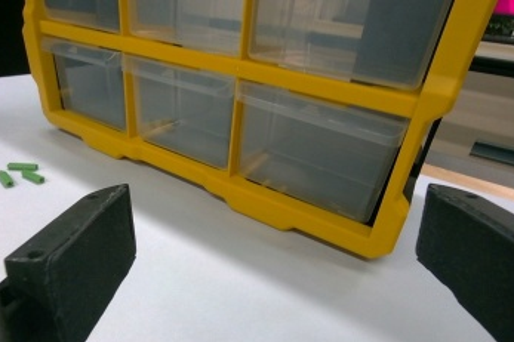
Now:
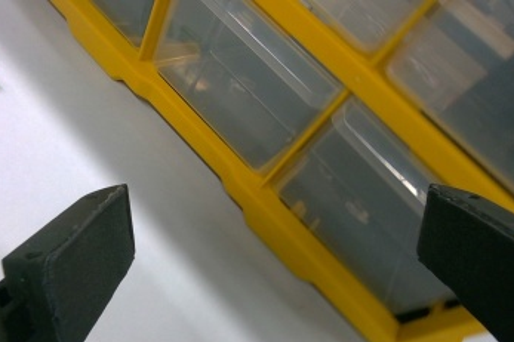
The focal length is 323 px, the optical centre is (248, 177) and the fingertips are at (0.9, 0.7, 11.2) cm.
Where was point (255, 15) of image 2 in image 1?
[177, 70]
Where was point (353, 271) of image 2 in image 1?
[322, 206]
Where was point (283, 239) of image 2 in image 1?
[260, 204]
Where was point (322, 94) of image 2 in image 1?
[223, 86]
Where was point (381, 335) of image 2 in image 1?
[358, 237]
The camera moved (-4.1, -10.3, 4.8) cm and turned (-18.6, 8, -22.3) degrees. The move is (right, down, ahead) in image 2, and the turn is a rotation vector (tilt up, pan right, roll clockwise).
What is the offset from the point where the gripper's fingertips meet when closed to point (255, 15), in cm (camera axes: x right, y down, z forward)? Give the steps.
Match in image 1: (177, 70)
Lens distortion: small
With the camera's turn undone = (177, 70) rotated by (18.6, -8, 22.3) degrees = (191, -106)
Shift in y = -106 - 15 = -121 px
Pixels from centre = -106 - 177 = -283 px
Depth = (focal length * move down - pixels from centre * move ahead) / shift = (323 * (-10.3) - (-283) * 4.8) / (-121) = (-3326.9 - (-1358.4)) / (-121) = -1968.5 / (-121) = 16.3 cm
Right of the camera = (x - centre x) * depth / focal length = (255 - 248) * 16.3 / 323 = 0.4 cm
Down from the camera = (y - centre y) * depth / focal length = (15 - 177) * 16.3 / 323 = -8.2 cm
Offset = (right, down, depth) - fingertips = (0.4, -8.2, 16.3) - (0.9, 0.7, 11.2) = (-0.5, -8.9, 5.1) cm
Between the fingers? no
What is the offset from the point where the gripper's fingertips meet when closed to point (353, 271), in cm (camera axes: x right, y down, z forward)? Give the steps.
Match in image 1: (322, 206)
Lens distortion: small
With the camera's turn undone = (322, 206) rotated by (18.6, -8, 22.3) degrees = (281, 120)
Shift in y = 120 - 271 = -151 px
Pixels from centre = 120 - 177 = -57 px
Depth = (focal length * move down - pixels from centre * move ahead) / shift = (323 * (-10.3) - (-57) * 4.8) / (-151) = (-3326.9 - (-273.6)) / (-151) = -3053.3 / (-151) = 20.2 cm
Right of the camera = (x - centre x) * depth / focal length = (353 - 248) * 20.2 / 323 = 6.6 cm
Down from the camera = (y - centre y) * depth / focal length = (271 - 177) * 20.2 / 323 = 5.9 cm
Offset = (right, down, depth) - fingertips = (6.6, 5.9, 20.2) - (0.9, 0.7, 11.2) = (5.7, 5.2, 9.0) cm
Between the fingers? no
